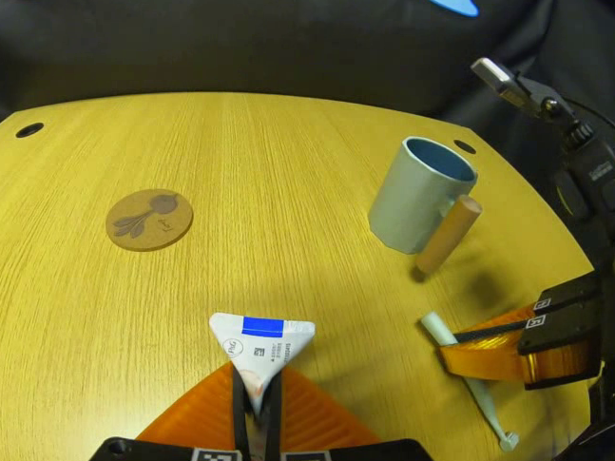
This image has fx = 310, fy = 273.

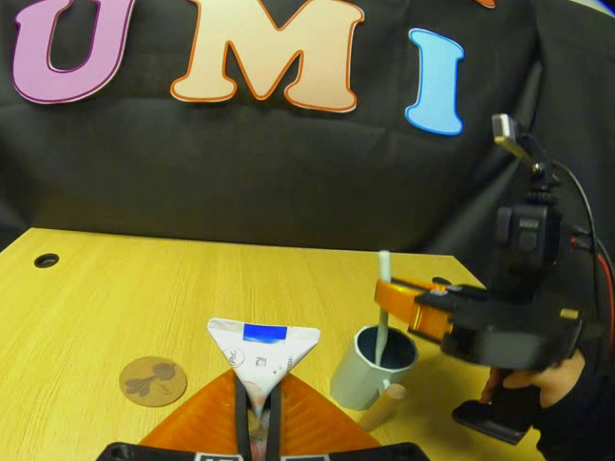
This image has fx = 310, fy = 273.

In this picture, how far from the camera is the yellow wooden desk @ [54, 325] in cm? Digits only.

27.0

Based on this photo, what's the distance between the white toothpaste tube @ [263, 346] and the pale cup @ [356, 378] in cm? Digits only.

17.3

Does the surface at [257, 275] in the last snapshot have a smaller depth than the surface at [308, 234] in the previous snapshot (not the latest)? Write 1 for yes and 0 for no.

0

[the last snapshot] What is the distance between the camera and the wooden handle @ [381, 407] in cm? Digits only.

21.3

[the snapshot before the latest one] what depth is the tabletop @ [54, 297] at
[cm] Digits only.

15.2

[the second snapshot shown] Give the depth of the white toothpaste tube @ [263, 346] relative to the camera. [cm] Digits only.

12.6

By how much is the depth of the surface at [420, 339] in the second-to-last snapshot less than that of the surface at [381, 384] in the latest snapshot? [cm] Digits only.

3.9

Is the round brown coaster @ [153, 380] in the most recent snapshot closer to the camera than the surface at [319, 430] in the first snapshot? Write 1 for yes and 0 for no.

0

